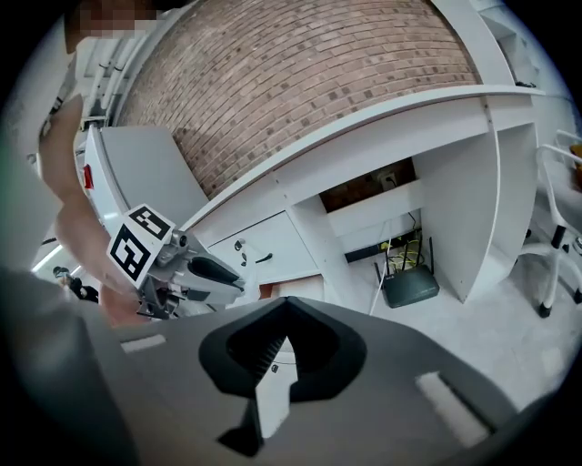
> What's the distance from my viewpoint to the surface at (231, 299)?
176 mm
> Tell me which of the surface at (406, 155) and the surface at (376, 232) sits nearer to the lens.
The surface at (406, 155)
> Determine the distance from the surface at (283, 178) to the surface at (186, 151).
1029 mm
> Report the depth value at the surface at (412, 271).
555 mm
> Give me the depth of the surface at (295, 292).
522 mm
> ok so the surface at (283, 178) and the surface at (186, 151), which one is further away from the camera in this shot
The surface at (186, 151)
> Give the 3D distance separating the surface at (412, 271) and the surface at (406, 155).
659 mm
